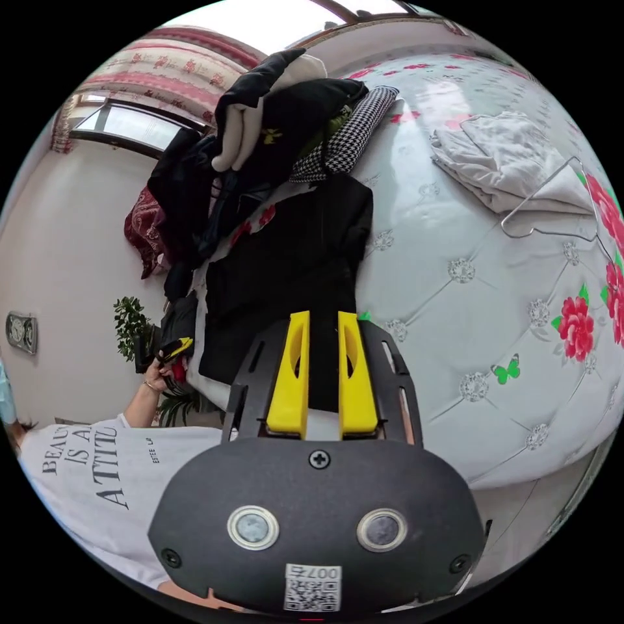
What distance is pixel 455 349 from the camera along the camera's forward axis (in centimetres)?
18.6

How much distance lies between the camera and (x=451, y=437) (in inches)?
6.33

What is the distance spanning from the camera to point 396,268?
0.832ft

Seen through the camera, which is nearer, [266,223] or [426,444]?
[426,444]

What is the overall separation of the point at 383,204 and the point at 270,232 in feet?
1.068

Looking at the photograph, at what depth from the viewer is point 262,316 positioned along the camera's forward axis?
440 millimetres

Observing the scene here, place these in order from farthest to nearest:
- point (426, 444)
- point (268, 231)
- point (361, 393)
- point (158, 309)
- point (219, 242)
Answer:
1. point (158, 309)
2. point (219, 242)
3. point (268, 231)
4. point (426, 444)
5. point (361, 393)

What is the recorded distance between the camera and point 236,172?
0.447m

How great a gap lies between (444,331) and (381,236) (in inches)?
7.12

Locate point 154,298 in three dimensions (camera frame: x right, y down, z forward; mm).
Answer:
(-1515, -198, 1351)

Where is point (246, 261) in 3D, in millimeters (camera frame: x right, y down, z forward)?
(-207, -180, 533)

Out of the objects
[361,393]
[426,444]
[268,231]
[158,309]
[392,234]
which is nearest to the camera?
[361,393]

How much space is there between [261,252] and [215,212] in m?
0.338

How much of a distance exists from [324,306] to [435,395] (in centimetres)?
22.4

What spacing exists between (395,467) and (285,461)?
1.30 inches

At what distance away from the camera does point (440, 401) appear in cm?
18.3

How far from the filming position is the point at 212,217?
0.604 meters

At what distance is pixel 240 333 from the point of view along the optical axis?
49.2cm

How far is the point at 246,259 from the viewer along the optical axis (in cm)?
53.9

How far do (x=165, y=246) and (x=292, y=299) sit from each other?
33.09 inches

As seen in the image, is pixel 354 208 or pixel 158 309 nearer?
pixel 354 208

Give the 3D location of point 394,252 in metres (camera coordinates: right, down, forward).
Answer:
(0.128, -0.105, 0.259)

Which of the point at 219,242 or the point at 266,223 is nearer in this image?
the point at 266,223
